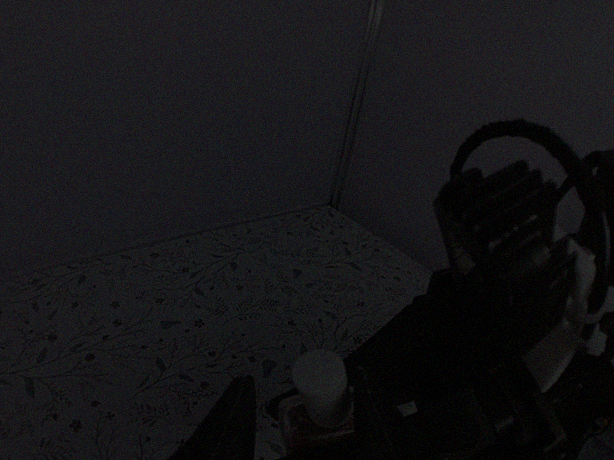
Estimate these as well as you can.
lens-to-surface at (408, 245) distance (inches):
31.4
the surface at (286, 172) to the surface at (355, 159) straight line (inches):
8.2
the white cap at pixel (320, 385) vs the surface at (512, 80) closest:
white cap at pixel (320, 385)
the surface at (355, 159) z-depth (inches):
34.5
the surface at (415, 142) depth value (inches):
28.6
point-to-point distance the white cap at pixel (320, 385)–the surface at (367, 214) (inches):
32.1
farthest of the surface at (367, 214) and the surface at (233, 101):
surface at (367, 214)
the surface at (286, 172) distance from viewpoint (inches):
31.3
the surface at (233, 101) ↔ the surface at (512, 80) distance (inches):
22.3
